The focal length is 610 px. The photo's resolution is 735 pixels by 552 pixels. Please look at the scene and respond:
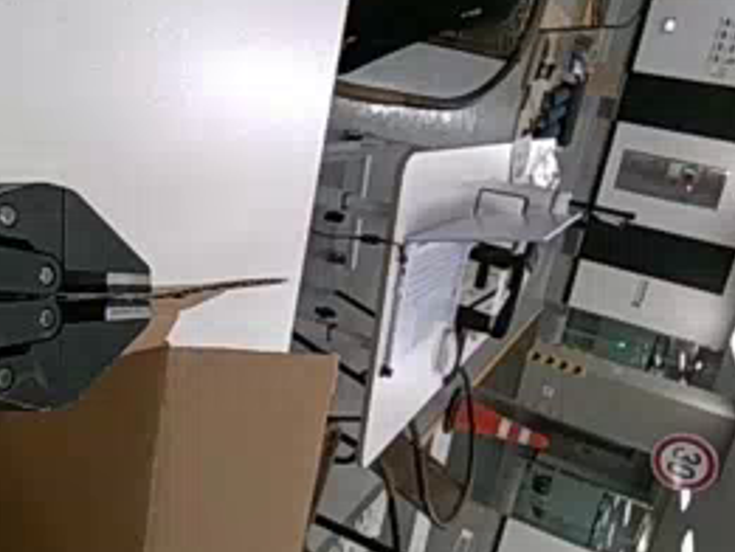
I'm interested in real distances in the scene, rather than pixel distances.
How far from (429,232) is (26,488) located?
0.85 m

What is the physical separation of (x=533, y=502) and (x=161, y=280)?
10923mm

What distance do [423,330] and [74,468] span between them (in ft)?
3.26

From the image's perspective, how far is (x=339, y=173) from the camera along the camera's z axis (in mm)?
2165

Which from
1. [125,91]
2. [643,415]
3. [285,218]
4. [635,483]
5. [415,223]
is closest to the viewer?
[125,91]

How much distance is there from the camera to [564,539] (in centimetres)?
996.6

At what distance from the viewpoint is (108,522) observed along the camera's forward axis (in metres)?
0.26

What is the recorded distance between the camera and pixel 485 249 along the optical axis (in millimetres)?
1351

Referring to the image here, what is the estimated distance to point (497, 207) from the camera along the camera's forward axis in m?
1.31

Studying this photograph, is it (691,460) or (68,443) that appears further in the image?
(691,460)

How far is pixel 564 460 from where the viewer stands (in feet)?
32.80

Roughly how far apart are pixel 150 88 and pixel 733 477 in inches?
306.39

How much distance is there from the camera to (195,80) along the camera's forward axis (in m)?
0.37

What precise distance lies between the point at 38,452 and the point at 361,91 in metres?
0.84

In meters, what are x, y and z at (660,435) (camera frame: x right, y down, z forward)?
(3.656, 1.989, 7.356)

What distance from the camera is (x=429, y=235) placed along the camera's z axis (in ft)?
3.44

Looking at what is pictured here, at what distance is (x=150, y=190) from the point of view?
0.36 metres

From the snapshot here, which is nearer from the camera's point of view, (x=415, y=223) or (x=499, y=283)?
(x=415, y=223)

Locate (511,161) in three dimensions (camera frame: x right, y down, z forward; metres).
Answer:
(0.362, -0.286, 1.526)

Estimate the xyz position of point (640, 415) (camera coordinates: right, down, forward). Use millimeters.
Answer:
(3438, 1757, 7442)

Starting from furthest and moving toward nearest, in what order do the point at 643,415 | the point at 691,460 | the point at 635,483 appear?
the point at 635,483
the point at 643,415
the point at 691,460

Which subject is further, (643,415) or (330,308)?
(643,415)

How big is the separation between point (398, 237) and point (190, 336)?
61.7 centimetres
